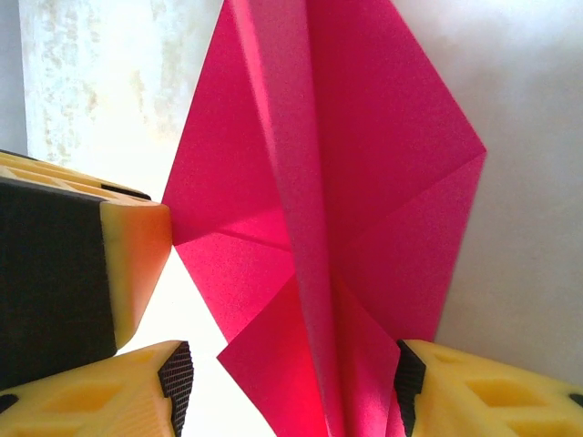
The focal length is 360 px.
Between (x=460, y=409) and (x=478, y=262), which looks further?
(x=478, y=262)

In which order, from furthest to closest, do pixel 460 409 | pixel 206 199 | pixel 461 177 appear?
pixel 206 199 → pixel 461 177 → pixel 460 409

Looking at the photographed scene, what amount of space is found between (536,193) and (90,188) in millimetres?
102

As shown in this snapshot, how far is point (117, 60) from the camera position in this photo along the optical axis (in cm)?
22.0

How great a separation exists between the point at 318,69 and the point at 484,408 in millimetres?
83

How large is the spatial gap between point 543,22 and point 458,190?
0.036m

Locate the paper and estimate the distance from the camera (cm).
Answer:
(364,155), 9.2 cm

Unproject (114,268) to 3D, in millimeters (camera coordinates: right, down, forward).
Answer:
(-37, 9, 74)

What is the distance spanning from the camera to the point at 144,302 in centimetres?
8.8

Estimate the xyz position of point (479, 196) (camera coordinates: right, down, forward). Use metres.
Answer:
(0.042, -0.006, 0.080)

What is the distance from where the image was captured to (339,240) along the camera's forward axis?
98 mm

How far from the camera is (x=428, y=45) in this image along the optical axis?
84 millimetres

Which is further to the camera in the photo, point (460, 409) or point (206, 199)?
point (206, 199)

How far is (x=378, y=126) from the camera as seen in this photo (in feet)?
0.294

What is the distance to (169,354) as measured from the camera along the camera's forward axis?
0.080 metres

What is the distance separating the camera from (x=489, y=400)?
0.232 ft

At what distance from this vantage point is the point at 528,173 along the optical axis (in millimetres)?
72

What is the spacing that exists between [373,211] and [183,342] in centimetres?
5.8
